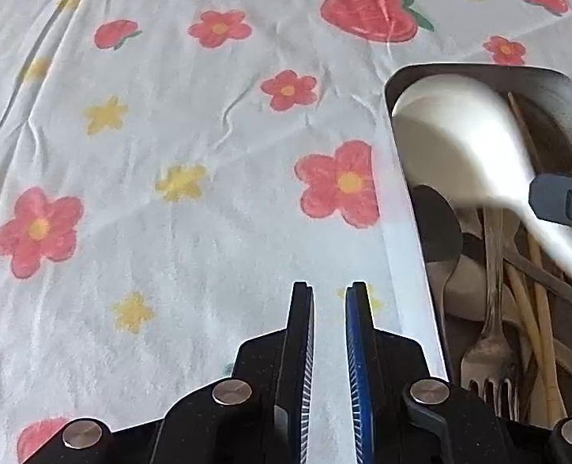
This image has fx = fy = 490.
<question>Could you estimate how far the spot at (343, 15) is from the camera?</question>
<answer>327 mm.</answer>
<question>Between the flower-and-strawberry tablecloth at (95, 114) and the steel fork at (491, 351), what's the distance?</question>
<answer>258 mm.</answer>
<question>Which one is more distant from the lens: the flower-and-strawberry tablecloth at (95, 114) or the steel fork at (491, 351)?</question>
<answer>The flower-and-strawberry tablecloth.</answer>
